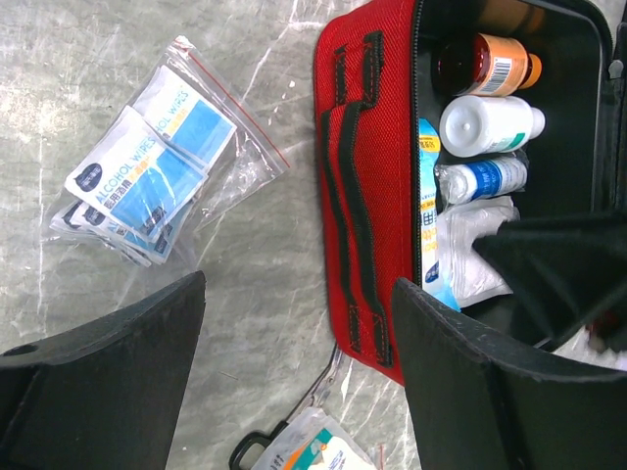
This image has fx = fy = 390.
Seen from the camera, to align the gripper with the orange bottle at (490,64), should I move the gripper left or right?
right

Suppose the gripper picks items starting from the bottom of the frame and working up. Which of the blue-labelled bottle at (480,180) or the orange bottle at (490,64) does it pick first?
the blue-labelled bottle

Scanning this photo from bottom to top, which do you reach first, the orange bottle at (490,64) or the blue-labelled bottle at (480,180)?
the blue-labelled bottle

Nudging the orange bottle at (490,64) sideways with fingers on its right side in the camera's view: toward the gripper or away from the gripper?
toward the gripper

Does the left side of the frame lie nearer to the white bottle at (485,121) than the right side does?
no

